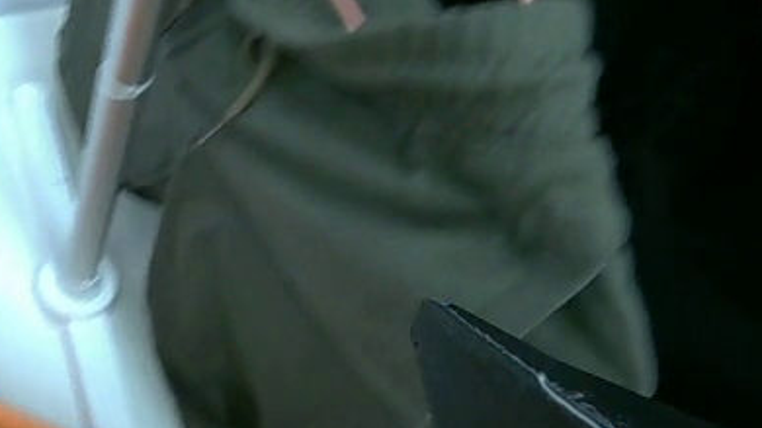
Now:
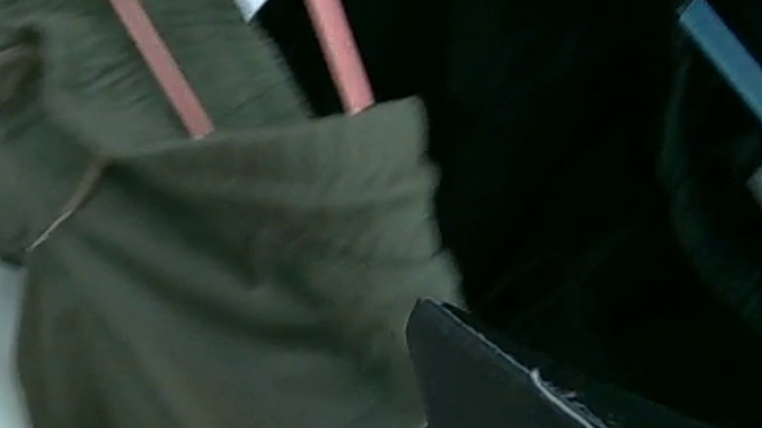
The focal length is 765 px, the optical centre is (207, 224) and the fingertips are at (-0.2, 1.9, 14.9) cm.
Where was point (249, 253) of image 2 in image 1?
[408, 142]
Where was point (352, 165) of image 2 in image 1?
[525, 47]
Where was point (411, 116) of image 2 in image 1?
[584, 6]
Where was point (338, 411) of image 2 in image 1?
[484, 290]
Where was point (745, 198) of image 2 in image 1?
out of view
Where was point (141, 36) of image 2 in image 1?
out of view
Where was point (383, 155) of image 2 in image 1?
[555, 39]
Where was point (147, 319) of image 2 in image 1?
[300, 213]
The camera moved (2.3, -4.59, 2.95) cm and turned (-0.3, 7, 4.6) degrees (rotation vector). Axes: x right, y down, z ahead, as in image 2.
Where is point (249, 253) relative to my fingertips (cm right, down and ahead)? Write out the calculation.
In image 1: (408, 142)
Lens distortion: small
Without the rotation = (408, 142) rotated by (0.3, -7, -4.6) degrees = (304, 128)
Disparity in y = 128 - 253 = -125 px
Pixels from centre = 128 - 224 = -96 px
Depth = (focal length * move down - pixels from centre * move ahead) / disparity = (765 * (-4.59) - (-96) * 2.95) / (-125) = (-3511.35 - (-283.2)) / (-125) = -3228.15 / (-125) = 25.8 cm
Right of the camera = (x - centre x) * depth / focal length = (249 - 207) * 25.8 / 765 = 1.4 cm
Down from the camera = (y - centre y) * depth / focal length = (253 - 224) * 25.8 / 765 = 1.0 cm
Offset = (right, down, depth) - fingertips = (1.4, 1.0, 25.8) - (-0.2, 1.9, 14.9) = (1.6, -0.9, 10.9) cm
Is that point where the fingertips would close? no
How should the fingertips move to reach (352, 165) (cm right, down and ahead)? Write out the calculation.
In image 1: (525, 47)
Lens distortion: small
Without the rotation = (525, 47) rotated by (0.3, -7, -4.6) degrees = (406, 30)
Disparity in y = 30 - 165 = -135 px
Pixels from centre = 30 - 224 = -194 px
Depth = (focal length * move down - pixels from centre * move ahead) / disparity = (765 * (-4.59) - (-194) * 2.95) / (-135) = (-3511.35 - (-572.3)) / (-135) = -2939.05 / (-135) = 21.8 cm
Right of the camera = (x - centre x) * depth / focal length = (352 - 207) * 21.8 / 765 = 4.1 cm
Down from the camera = (y - centre y) * depth / focal length = (165 - 224) * 21.8 / 765 = -1.7 cm
Offset = (right, down, depth) - fingertips = (4.1, -1.7, 21.8) - (-0.2, 1.9, 14.9) = (4.3, -3.6, 6.9) cm
Is that point where the fingertips would close? no
